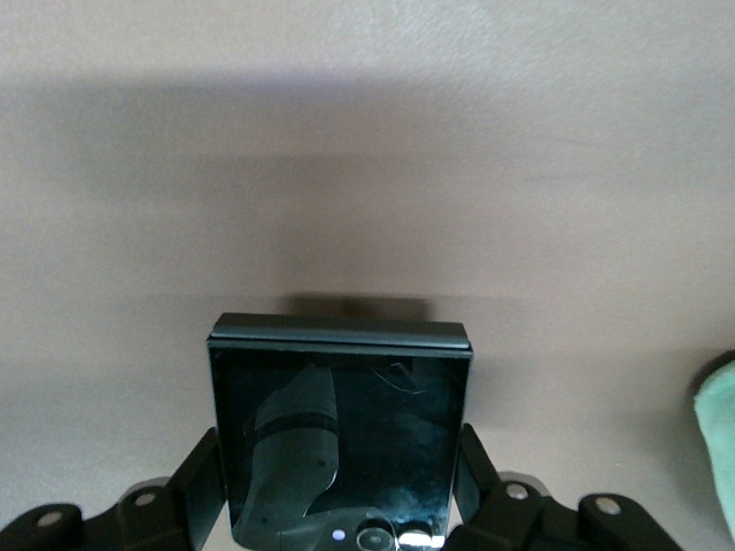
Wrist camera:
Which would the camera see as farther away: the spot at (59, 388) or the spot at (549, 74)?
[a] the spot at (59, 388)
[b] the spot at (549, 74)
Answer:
[a]
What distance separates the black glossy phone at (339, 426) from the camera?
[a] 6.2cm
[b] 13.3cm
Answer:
[b]
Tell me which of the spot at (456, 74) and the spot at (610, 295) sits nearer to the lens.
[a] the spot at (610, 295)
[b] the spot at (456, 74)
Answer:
[b]
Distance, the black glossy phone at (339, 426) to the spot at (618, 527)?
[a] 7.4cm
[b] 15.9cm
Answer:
[a]
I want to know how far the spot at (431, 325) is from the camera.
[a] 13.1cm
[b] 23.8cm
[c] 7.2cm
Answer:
[a]
